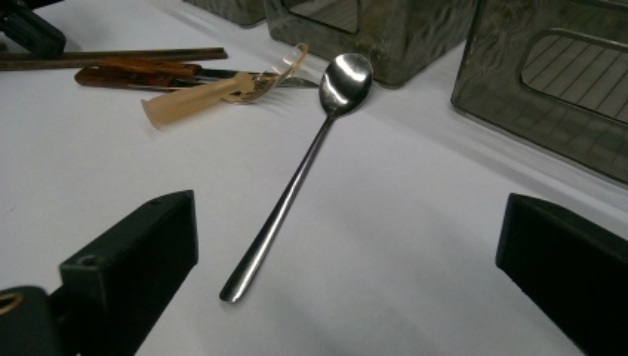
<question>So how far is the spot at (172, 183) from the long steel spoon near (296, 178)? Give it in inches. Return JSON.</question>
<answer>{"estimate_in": 3.0}</answer>
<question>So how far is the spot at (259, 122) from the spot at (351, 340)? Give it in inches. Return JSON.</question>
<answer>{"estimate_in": 6.0}</answer>
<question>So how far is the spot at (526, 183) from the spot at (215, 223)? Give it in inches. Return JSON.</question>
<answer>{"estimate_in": 6.5}</answer>
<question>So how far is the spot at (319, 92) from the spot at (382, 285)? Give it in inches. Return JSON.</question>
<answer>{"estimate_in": 5.5}</answer>
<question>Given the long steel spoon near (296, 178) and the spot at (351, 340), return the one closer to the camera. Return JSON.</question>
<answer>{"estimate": "spot at (351, 340)"}</answer>
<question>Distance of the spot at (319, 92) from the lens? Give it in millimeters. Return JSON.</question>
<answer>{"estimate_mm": 227}</answer>
